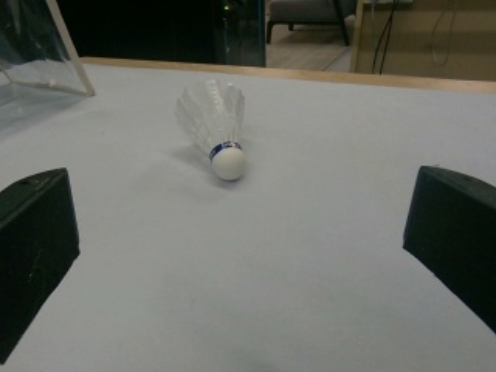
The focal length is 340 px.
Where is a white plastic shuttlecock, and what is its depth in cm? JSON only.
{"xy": [211, 101], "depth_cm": 27.0}
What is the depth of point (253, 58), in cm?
208.5
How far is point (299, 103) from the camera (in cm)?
36.8
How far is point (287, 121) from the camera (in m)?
0.333
